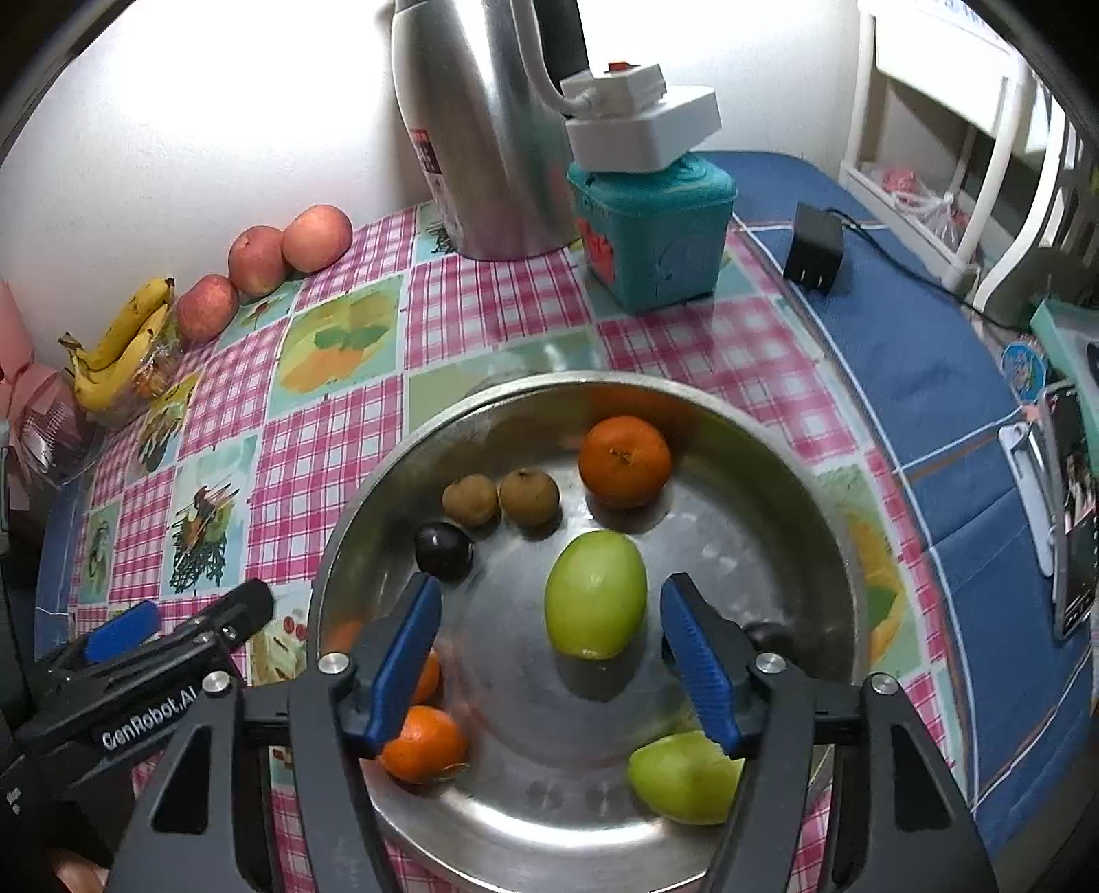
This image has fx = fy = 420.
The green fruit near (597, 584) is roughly 3.7 centimetres across.
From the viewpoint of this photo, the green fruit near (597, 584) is 14.5 centimetres away.
